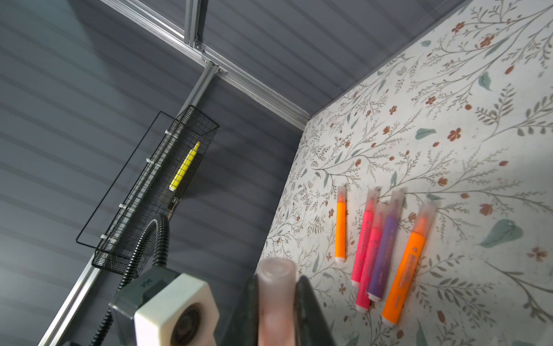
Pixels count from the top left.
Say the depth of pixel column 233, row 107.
77.2 cm
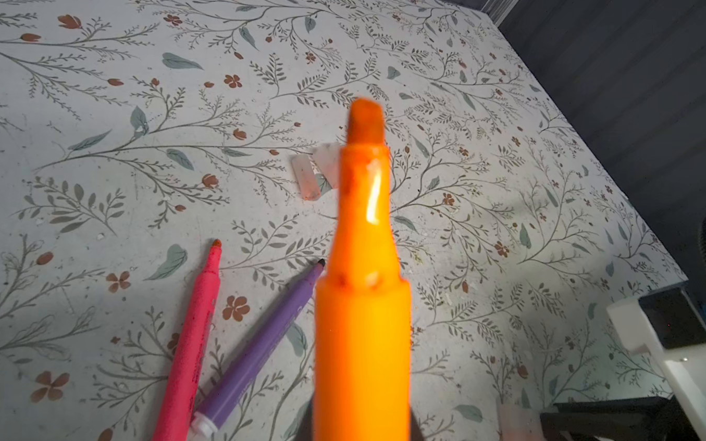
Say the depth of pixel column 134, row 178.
24.0 cm
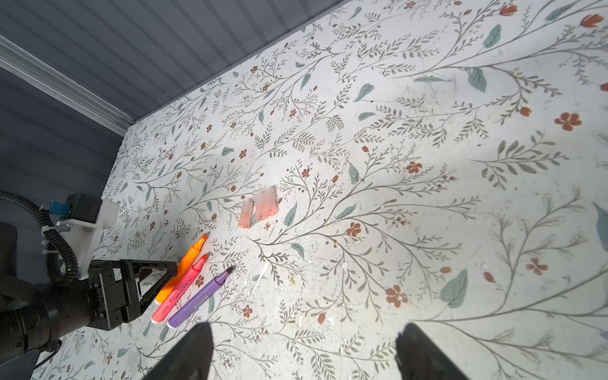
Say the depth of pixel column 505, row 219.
21.3 cm
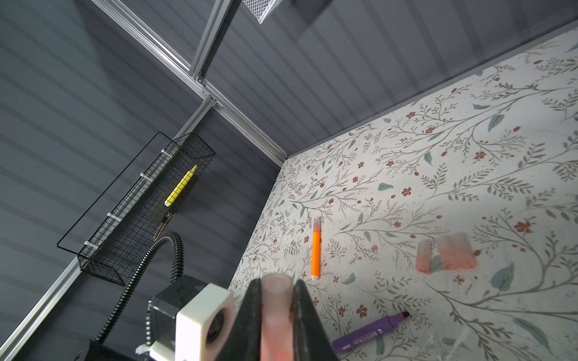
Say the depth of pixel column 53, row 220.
48.8 cm
